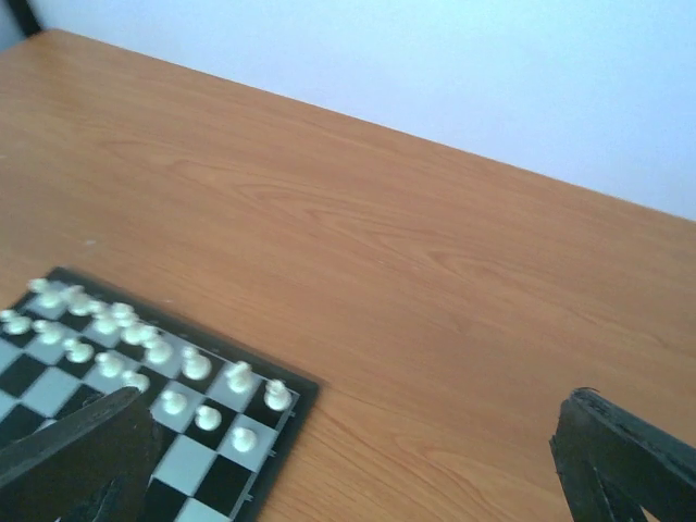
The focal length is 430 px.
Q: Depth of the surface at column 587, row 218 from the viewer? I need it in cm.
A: About 50.1 centimetres.
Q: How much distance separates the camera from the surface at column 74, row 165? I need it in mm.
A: 512 millimetres, roughly.
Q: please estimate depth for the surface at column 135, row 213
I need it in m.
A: Looks like 0.469 metres.
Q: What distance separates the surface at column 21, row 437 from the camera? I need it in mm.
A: I'd say 306 millimetres.
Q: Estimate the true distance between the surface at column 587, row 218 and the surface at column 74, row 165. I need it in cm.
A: Roughly 62.0 centimetres in a straight line.
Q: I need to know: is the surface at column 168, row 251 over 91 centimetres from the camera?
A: No
